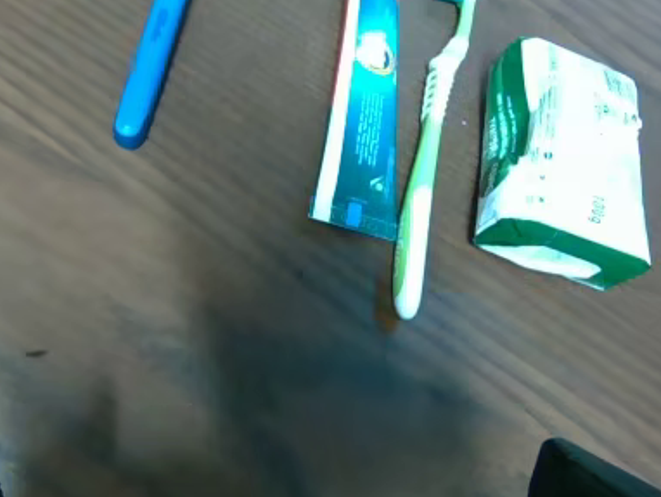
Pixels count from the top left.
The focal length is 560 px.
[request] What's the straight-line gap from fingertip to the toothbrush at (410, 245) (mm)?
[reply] 122 millimetres
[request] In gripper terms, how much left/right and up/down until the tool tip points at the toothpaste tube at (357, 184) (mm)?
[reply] right 38 millimetres, up 12 millimetres
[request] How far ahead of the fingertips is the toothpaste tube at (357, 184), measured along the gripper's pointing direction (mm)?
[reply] 123 millimetres
